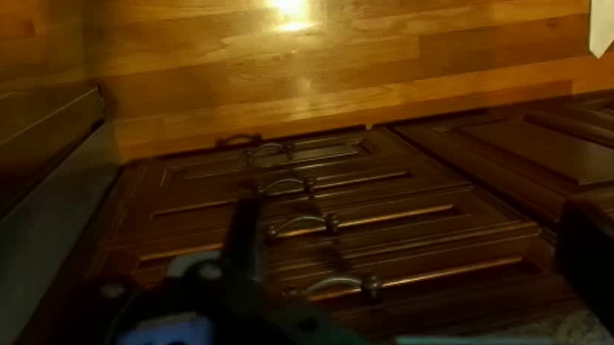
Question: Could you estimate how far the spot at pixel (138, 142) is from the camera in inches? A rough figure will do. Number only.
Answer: 48

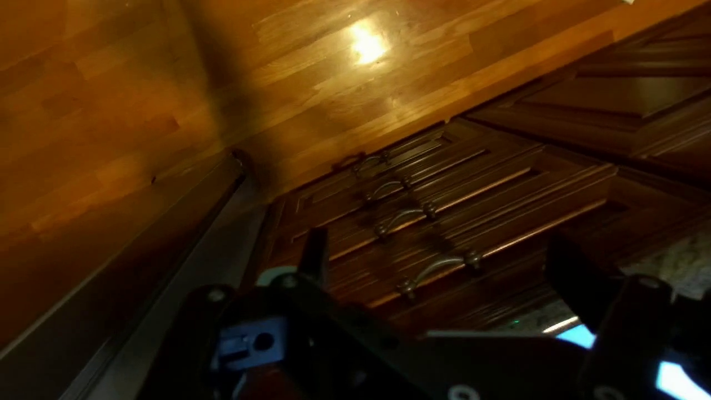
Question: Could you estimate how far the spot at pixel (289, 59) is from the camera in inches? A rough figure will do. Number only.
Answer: 43

